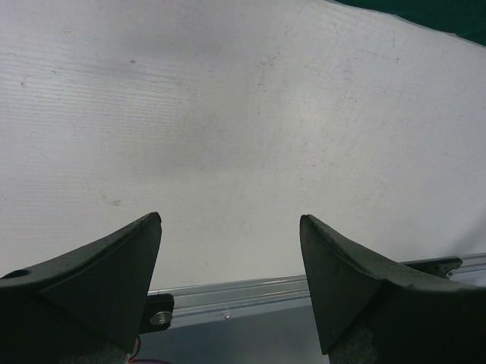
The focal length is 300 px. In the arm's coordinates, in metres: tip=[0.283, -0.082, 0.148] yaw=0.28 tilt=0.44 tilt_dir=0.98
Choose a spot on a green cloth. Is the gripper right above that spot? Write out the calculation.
Green cloth: at (461, 18)
Going straight down, the gripper lands at: (185, 120)
Error right in the image ≈ 0.238 m
Error up in the image ≈ 0.072 m
Image right, in the arm's axes = (cos(yaw), sin(yaw)) = (cos(0.28), sin(0.28)) = (0.961, 0.276)
Image up, in the arm's axes = (-sin(yaw), cos(yaw)) = (-0.276, 0.961)
Move = error right * image right + error up * image up = 0.238 * (0.961, 0.276) + 0.072 * (-0.276, 0.961) = (0.209, 0.135) m
Target = tip + move = (0.283, -0.082) + (0.209, 0.135) = (0.492, 0.053) m
Distance to move = sqrt(0.209^2 + 0.135^2) = 0.249 m
Lined up (within 0.02 m)? 0.249 >= 0.02, so no
